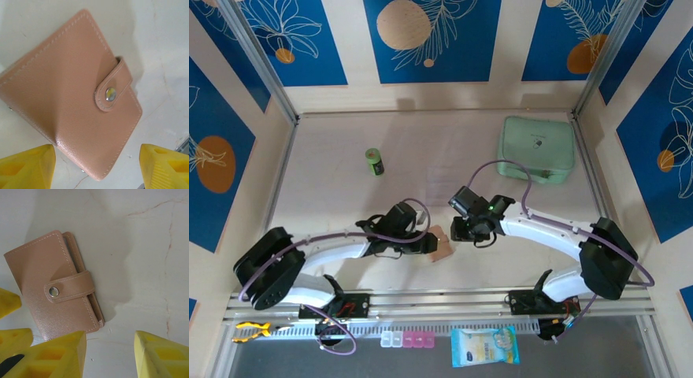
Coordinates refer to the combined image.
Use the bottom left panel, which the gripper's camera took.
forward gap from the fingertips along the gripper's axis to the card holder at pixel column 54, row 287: 5.8 centimeters
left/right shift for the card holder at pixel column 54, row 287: left 5.3 centimeters
